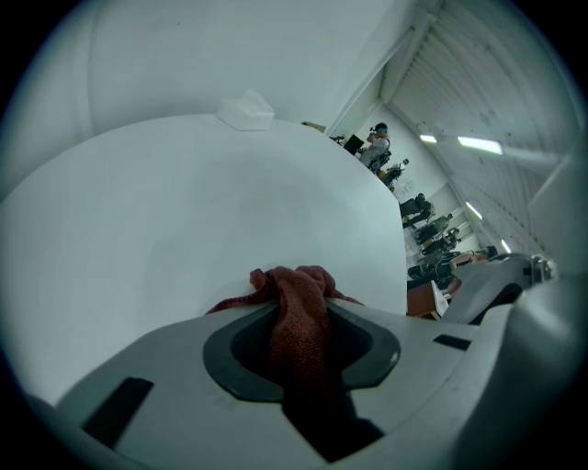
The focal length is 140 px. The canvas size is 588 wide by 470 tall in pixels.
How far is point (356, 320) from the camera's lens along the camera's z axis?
2.73 inches

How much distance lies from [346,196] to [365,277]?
0.188m

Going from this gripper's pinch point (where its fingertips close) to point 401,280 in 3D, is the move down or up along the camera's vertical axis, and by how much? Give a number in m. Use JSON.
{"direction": "down", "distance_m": 0.043}

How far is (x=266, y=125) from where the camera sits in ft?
0.968

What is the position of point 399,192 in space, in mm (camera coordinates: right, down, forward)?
(3353, -1331, 3877)

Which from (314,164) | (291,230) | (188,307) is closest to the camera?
(188,307)

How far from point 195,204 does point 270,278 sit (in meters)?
0.114

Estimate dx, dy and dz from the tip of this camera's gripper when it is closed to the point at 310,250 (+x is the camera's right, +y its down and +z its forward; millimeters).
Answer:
(8, -32, 59)

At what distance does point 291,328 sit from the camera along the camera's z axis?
0.081 metres

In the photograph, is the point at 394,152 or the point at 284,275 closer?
the point at 284,275

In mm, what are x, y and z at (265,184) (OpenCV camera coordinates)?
(-46, -71, 196)

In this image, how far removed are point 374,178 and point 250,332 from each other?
28.43 inches

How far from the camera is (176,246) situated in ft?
0.330

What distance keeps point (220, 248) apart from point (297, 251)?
82 mm

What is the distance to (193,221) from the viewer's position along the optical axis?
4.69 inches

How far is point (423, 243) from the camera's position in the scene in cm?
344.5

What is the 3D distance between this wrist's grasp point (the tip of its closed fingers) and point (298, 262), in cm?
4.8

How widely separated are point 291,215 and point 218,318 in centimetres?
14.6

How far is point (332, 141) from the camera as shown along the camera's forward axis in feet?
2.022

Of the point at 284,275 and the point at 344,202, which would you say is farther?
the point at 344,202

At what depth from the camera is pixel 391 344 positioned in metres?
0.041

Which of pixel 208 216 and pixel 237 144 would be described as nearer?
pixel 208 216

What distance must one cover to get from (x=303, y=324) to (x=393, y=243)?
31.6cm

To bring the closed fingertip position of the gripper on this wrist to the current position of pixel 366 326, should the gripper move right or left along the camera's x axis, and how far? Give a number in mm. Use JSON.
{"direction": "right", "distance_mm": 29}

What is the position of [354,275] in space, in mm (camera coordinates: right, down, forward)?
(79, 60, 180)

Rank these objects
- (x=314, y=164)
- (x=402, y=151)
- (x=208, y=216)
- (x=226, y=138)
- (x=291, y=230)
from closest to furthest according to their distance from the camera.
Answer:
(x=208, y=216) → (x=291, y=230) → (x=226, y=138) → (x=314, y=164) → (x=402, y=151)

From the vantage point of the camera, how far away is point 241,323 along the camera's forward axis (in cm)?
6.6
